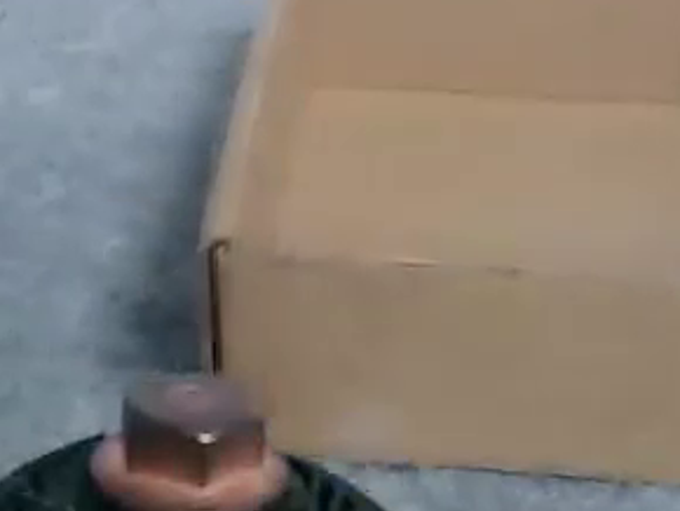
Straight-line distance, the bolt at column 188, row 446 to the point at column 263, row 202: 134 millimeters.
Relative to the camera, the bolt at column 188, row 446 sits at a depth of 105 millimeters.
Of the two, the point at column 444, row 212 and the point at column 341, row 294, the one nearest the camera is the point at column 341, row 294.
The point at column 399, row 43 is at a depth of 314 millimeters.
The z-distance from the camera to the point at column 102, row 198 is 279 millimeters.
